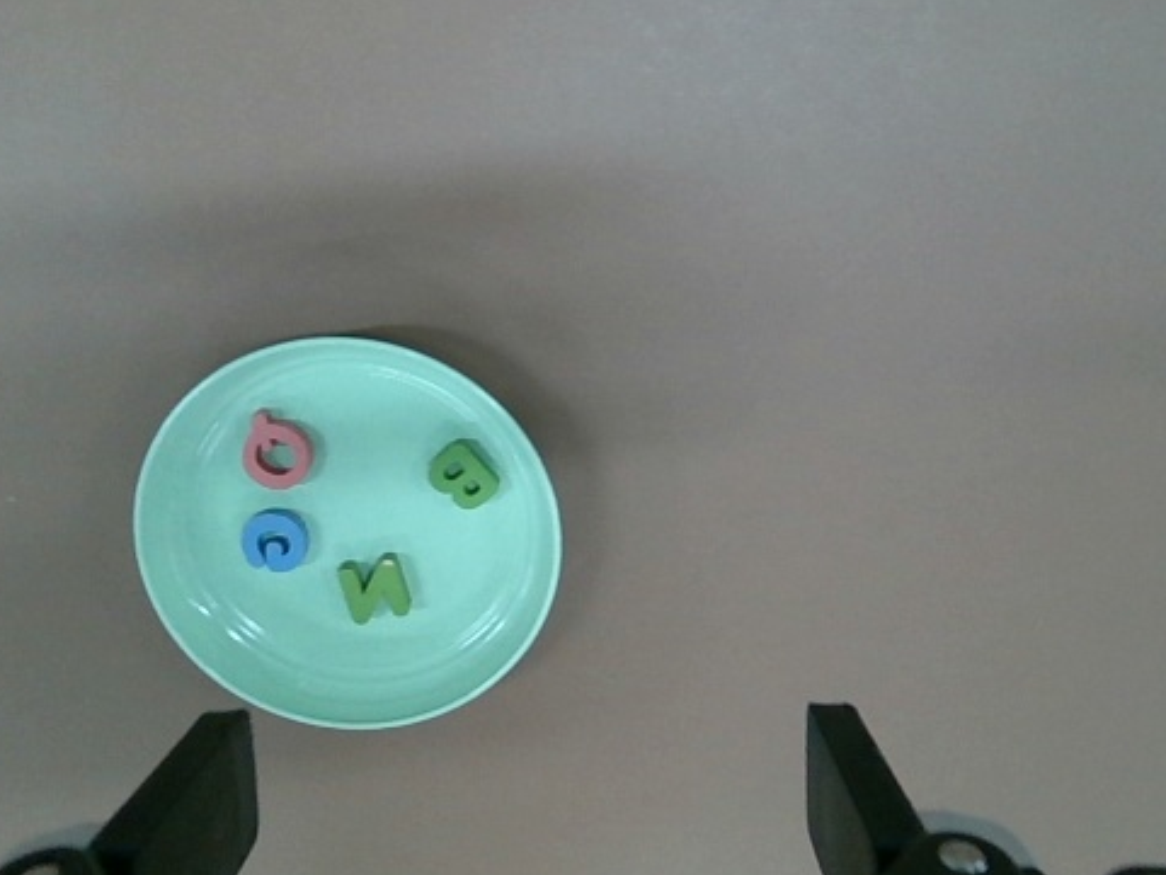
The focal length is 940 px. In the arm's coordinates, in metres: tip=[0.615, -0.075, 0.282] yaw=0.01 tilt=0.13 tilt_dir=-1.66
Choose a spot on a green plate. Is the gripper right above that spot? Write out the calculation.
Green plate: at (224, 621)
Where the gripper would land: (569, 359)
Gap right in the picture: about -0.172 m
Gap up in the picture: about -0.126 m
Picture right, in the arm's axes = (cos(yaw), sin(yaw)) = (cos(0.01), sin(0.01)) = (1.000, 0.010)
Picture up, in the arm's axes = (-sin(yaw), cos(yaw)) = (-0.010, 1.000)
Move = gap right * picture right + gap up * picture up = -0.172 * (1.000, 0.010) + (-0.126) * (-0.010, 1.000) = (-0.171, -0.128) m
Target = tip + move = (0.615, -0.075) + (-0.171, -0.128) = (0.444, -0.203) m
Distance to move = sqrt((-0.171)^2 + (-0.128)^2) = 0.214 m
Lined up (within 0.02 m)? 0.214 >= 0.02, so no
